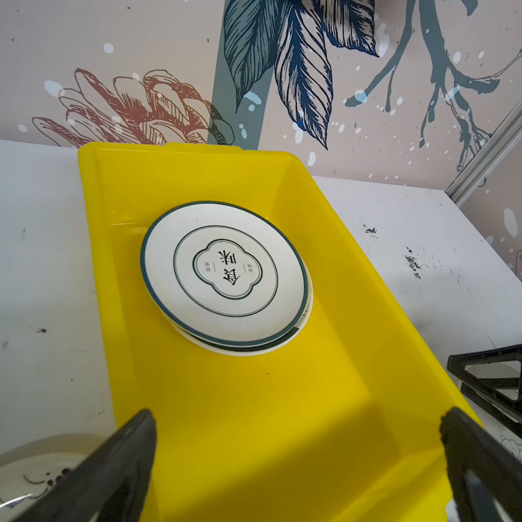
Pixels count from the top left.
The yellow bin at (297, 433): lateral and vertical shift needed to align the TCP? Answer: 3 millimeters right, 173 millimeters down
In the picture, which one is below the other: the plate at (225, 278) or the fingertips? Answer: The fingertips
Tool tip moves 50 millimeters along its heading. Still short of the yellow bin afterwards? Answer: Yes
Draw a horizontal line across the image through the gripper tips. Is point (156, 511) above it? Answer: No
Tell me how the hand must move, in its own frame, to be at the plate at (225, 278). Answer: 73 millimeters left, 73 millimeters down, 208 millimeters forward
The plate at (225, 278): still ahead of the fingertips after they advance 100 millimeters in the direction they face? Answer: Yes
